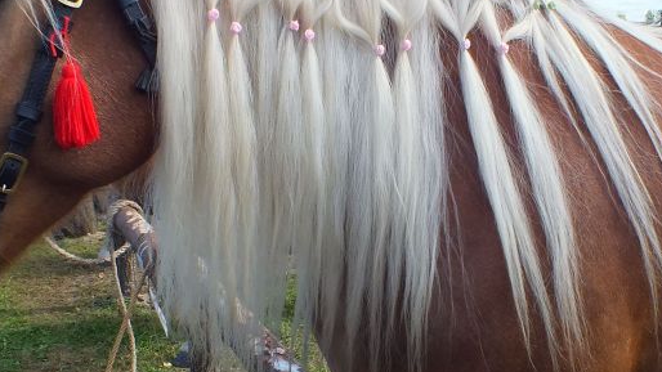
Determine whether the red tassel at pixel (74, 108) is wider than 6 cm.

Nope

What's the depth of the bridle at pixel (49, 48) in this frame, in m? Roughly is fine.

The camera is 1.02 m from the bridle at pixel (49, 48).

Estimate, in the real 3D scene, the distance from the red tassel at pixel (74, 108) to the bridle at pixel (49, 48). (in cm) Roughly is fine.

Estimated: 8 cm.

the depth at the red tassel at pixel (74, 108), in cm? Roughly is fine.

About 101 cm.

